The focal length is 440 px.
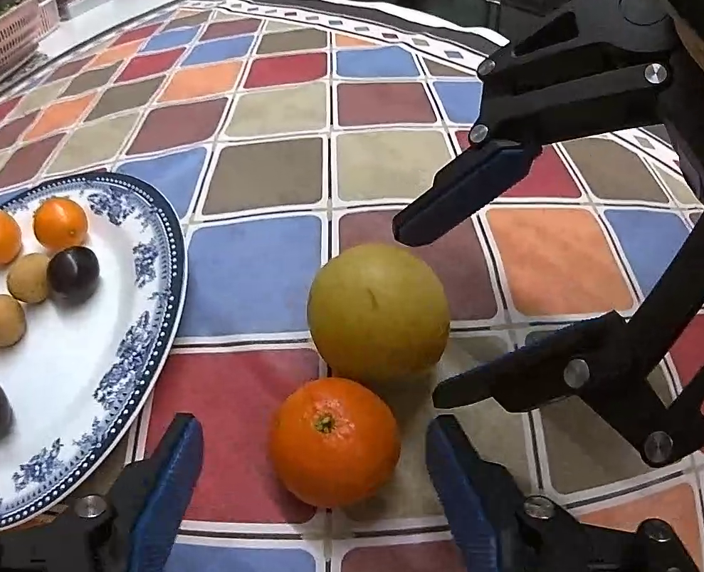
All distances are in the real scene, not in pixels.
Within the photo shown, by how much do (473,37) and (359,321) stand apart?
379 millimetres

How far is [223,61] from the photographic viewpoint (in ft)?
1.178

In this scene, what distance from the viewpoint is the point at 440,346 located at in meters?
0.140

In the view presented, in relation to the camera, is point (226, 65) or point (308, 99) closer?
point (308, 99)

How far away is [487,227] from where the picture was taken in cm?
21.0

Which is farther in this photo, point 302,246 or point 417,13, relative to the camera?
point 417,13

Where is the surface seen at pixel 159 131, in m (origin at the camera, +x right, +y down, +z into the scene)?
(-0.138, -0.115, 0.285)

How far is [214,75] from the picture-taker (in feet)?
1.114

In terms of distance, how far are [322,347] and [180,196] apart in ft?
0.485

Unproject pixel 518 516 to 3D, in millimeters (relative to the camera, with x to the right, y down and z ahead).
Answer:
(34, 45, 74)

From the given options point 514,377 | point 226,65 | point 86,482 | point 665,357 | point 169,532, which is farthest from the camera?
point 226,65

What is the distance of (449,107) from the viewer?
28.6cm

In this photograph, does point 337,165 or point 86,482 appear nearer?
point 86,482

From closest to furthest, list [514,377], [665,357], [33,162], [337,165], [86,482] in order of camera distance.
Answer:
[514,377] → [86,482] → [665,357] → [337,165] → [33,162]

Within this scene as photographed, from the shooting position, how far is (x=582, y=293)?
0.605 feet

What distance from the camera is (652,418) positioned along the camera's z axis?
0.079 meters

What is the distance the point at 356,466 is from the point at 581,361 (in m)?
0.066

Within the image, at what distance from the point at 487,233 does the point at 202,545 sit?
18.3 centimetres

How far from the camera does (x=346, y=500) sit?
0.118 metres

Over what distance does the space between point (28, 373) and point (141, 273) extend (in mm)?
75

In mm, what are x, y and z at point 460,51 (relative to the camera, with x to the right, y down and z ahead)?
(103, -216, 355)

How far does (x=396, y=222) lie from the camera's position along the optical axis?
152 mm

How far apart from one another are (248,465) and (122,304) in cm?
9.7
